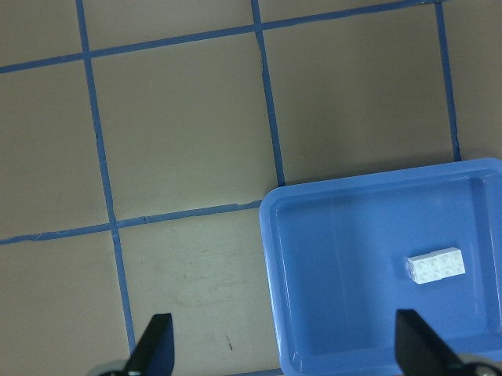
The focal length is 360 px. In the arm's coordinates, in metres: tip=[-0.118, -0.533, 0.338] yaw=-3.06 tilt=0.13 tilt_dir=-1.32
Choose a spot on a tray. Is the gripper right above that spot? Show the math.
Tray: at (344, 265)
Where the gripper would land: (270, 236)
Error right in the picture ≈ 0.102 m
Error up in the picture ≈ -0.045 m
Picture right, in the arm's axes = (cos(yaw), sin(yaw)) = (cos(-3.06), sin(-3.06)) = (-0.997, -0.082)
Picture up, in the arm's axes = (-sin(yaw), cos(yaw)) = (0.082, -0.997)
Move = error right · picture right + error up · picture up = 0.102 · (-0.997, -0.082) + (-0.045) · (0.082, -0.997) = (-0.105, 0.037) m
Target = tip + move = (-0.118, -0.533) + (-0.105, 0.037) = (-0.223, -0.496) m
Distance to move = √((-0.105)² + 0.037²) = 0.111 m
Lined up (within 0.02 m)? 0.111 ≥ 0.02, so no
